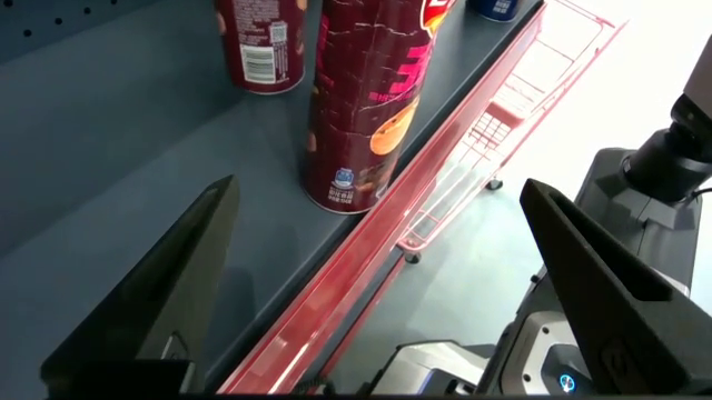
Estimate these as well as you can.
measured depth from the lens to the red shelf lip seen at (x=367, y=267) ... 0.279 m
